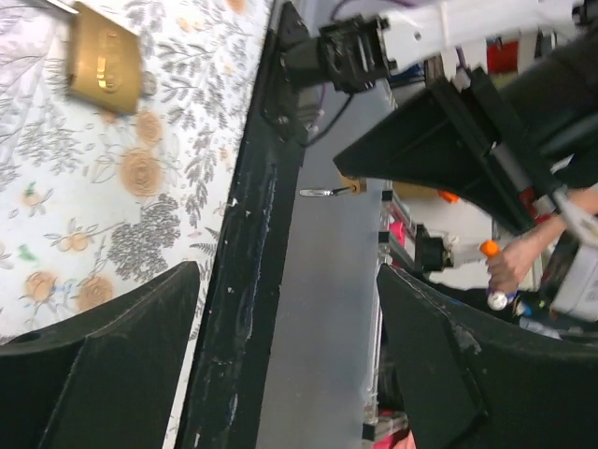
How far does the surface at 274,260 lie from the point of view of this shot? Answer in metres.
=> 0.477 metres
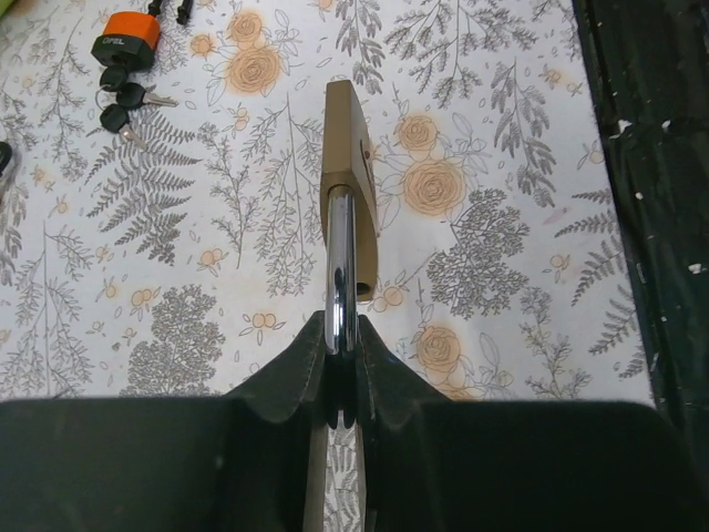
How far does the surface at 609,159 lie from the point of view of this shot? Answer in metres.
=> 0.272 metres
